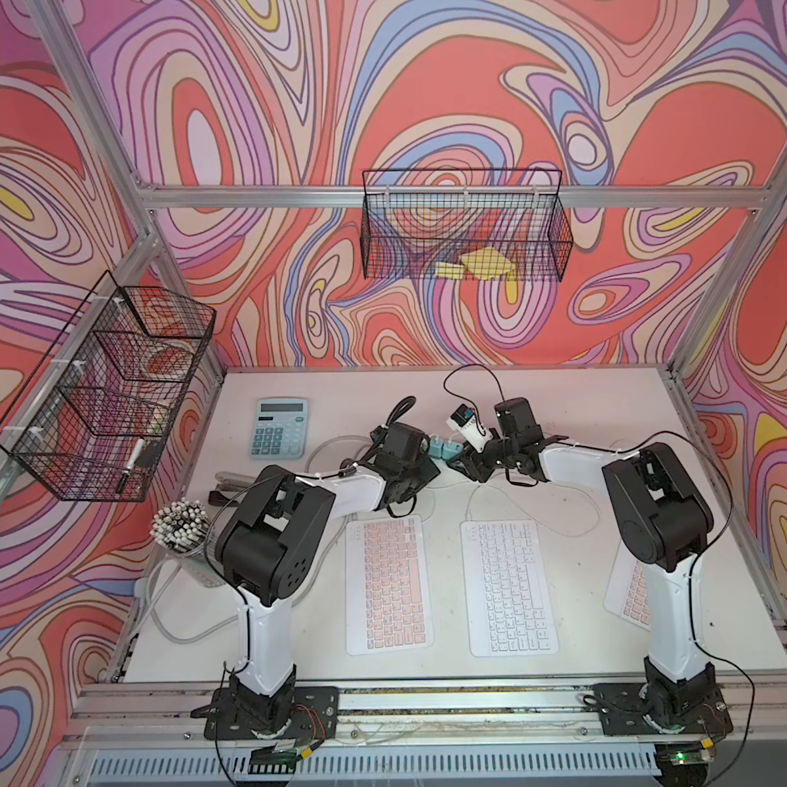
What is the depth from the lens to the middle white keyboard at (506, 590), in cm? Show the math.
Edges: (465, 594), (548, 586)
Real size ≈ 15.3 cm
Size in pixels = √((548 − 465)² + (594 − 586)²) = 83 px
Focal length ≈ 480 px
Depth = focal length × real size / size in pixels = 480 × 15.3 / 83 = 88.5 cm
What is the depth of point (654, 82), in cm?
79.8
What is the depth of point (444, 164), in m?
0.898
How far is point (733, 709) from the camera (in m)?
0.765
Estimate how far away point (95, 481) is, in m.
0.821
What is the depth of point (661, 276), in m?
1.074
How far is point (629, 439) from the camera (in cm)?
109.5
